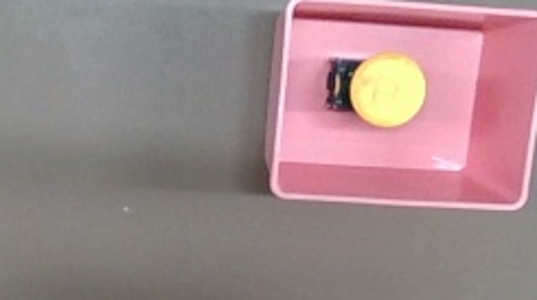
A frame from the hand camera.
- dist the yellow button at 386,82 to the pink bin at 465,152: 12.9 cm
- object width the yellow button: 3.9 cm
